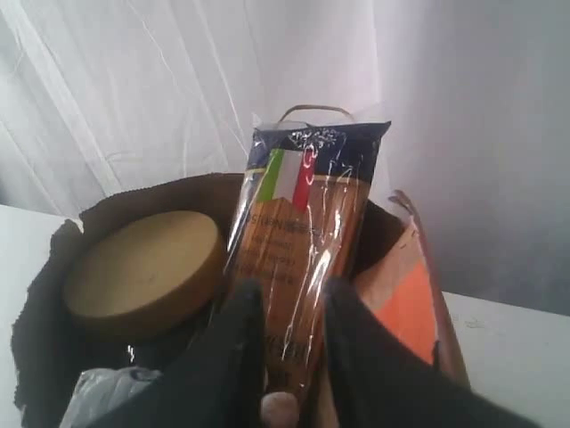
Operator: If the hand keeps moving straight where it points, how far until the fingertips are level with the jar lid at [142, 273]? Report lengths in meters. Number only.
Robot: 0.116
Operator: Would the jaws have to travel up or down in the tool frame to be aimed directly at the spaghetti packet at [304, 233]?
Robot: down
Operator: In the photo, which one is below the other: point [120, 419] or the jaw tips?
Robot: Point [120, 419]
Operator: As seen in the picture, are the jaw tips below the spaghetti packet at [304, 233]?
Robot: Yes
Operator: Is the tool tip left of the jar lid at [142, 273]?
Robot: No
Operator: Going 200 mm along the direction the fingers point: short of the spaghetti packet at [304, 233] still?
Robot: No
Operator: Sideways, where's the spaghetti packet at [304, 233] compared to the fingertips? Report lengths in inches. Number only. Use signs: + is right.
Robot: 0.4
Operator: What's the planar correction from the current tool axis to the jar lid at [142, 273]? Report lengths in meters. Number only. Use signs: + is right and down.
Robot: -0.080, 0.053
